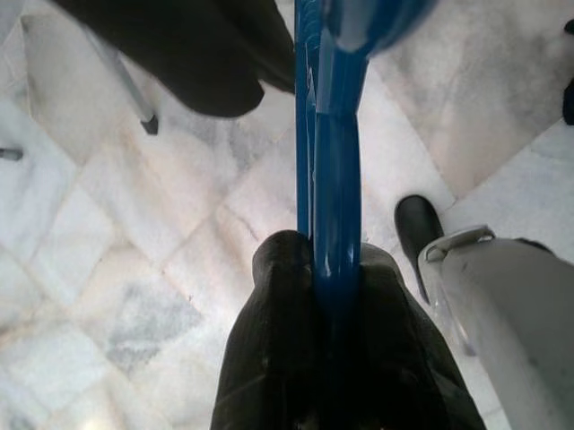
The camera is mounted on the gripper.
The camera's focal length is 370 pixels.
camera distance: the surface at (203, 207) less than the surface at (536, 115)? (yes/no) no
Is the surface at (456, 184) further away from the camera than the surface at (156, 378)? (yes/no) no
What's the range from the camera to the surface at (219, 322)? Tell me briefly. Estimated at 72.4 centimeters.
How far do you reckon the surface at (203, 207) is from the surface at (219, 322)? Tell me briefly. ~23.0 centimeters
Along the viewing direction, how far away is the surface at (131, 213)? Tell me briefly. Approximately 74.7 centimeters.
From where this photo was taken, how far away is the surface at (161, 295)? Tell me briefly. Looks like 75.0 centimeters.
